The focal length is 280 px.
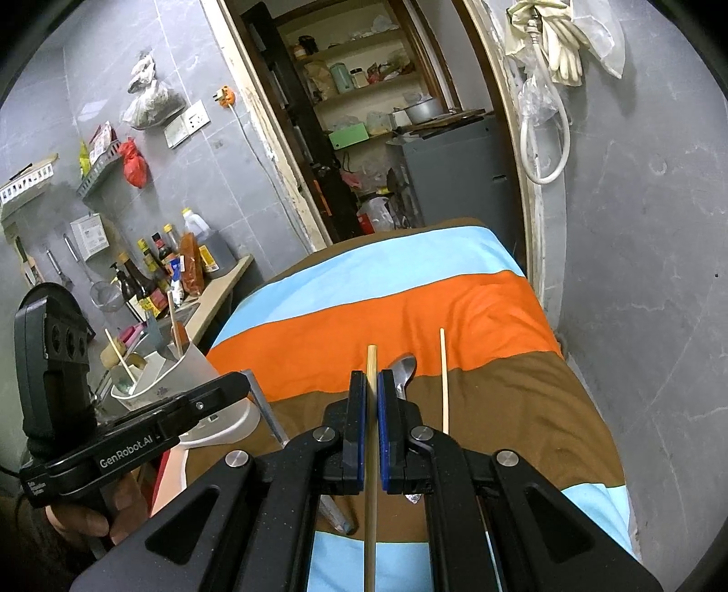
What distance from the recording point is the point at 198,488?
0.162ft

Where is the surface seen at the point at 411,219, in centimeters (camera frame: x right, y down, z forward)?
(27.0, -52.3, 161.3)

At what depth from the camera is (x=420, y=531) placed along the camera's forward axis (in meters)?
0.157

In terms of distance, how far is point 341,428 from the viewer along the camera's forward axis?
85 millimetres

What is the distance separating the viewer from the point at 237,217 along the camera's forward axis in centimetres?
79.5

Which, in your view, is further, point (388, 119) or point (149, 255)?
point (388, 119)

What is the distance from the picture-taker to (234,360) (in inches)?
16.21

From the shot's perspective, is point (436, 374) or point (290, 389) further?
point (290, 389)

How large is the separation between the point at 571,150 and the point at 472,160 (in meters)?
0.505

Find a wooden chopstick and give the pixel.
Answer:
(371, 455)

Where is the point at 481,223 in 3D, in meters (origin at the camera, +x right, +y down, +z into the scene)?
(0.227, -0.164, 0.505)

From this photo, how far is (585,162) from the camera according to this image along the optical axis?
51.0 cm

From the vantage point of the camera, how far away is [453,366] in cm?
27.7

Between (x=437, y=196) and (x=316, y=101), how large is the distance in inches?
48.14

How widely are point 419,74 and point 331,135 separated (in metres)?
0.796

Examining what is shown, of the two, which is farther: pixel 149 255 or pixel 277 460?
pixel 149 255

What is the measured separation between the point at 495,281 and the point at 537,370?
158 mm

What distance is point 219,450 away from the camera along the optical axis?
0.280 metres
